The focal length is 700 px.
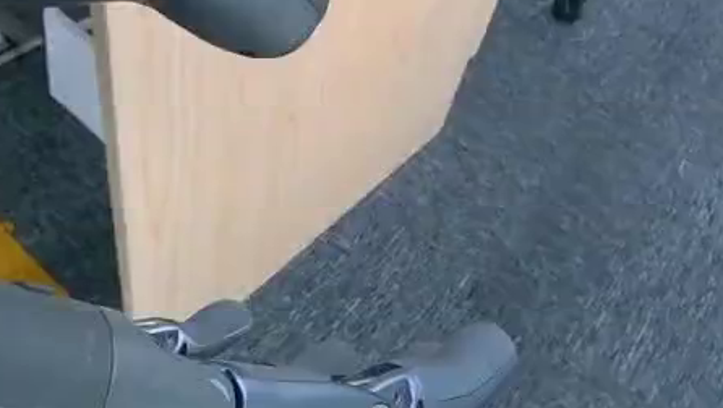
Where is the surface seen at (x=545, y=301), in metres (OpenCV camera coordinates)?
(0.233, 0.124, 0.915)

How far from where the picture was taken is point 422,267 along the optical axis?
2.981 ft

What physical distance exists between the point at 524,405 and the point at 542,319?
0.406 ft

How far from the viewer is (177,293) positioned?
66.2 centimetres

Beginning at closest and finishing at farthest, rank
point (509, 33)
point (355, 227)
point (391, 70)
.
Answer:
point (391, 70), point (355, 227), point (509, 33)

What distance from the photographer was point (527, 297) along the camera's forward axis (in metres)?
0.91

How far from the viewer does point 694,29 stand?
142.6 cm

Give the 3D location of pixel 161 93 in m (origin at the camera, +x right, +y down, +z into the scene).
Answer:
(-0.132, -0.073, 0.453)

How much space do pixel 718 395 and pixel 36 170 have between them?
894 millimetres

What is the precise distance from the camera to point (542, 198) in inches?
40.42

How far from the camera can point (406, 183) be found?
3.234 ft

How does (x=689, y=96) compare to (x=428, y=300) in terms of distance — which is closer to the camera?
(x=428, y=300)

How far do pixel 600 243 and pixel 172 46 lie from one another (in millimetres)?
739

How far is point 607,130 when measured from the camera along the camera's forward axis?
1.16m

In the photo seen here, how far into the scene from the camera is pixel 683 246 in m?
1.03

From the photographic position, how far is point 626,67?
1.28 meters

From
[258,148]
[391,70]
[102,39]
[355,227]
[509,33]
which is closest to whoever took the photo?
[102,39]

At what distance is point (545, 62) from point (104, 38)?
3.221ft

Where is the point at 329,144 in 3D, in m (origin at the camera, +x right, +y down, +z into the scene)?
(-0.035, -0.063, 0.741)

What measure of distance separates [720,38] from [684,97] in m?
0.26

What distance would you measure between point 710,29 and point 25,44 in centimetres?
129.3

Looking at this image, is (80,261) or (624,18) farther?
(624,18)

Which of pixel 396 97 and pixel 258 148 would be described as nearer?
pixel 258 148
